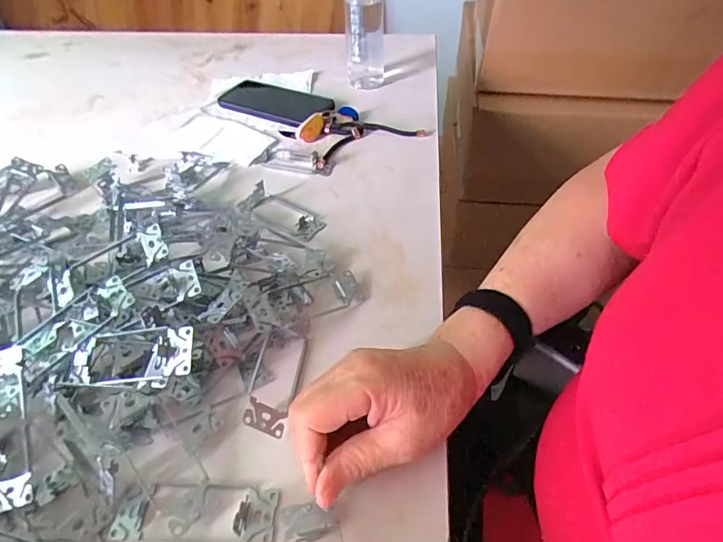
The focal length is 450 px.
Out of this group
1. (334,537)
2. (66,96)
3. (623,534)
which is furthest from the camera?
(66,96)

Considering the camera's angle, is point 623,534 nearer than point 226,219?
Yes

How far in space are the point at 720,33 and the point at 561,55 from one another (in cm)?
26.0

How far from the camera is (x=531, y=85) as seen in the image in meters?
0.795

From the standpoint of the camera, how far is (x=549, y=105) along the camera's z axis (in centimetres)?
80.7

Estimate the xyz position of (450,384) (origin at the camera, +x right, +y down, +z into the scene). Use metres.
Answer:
(0.058, 0.074, 0.295)

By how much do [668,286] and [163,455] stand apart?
0.332 meters

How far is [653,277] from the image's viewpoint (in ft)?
0.756

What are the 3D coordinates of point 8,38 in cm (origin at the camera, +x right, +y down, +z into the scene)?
(-62.6, -41.2, 80.3)

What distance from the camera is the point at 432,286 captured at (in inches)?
16.93

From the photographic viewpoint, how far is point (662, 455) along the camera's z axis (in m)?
0.187

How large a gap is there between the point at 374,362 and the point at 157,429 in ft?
0.582

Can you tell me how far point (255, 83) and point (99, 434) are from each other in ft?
1.818

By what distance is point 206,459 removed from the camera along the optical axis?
31.7 cm

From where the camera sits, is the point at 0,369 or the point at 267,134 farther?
the point at 267,134

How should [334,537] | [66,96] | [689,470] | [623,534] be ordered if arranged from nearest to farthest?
1. [689,470]
2. [623,534]
3. [334,537]
4. [66,96]

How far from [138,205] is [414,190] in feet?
0.955

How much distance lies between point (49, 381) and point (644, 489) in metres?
0.374

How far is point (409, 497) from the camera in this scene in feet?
0.978

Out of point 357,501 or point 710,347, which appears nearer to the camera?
point 710,347

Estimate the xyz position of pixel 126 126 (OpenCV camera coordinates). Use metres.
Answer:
(-0.334, -0.206, 0.644)

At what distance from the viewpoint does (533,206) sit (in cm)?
94.3

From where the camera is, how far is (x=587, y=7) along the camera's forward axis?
69.9 centimetres
